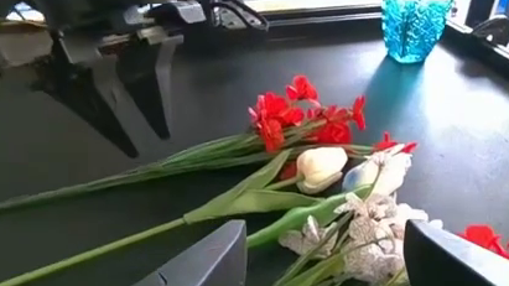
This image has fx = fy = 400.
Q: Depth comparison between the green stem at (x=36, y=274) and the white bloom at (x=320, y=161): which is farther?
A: the white bloom
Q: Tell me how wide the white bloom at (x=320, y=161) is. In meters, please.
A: around 0.033 m
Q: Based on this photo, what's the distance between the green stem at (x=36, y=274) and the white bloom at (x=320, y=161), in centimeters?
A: around 20.5 cm
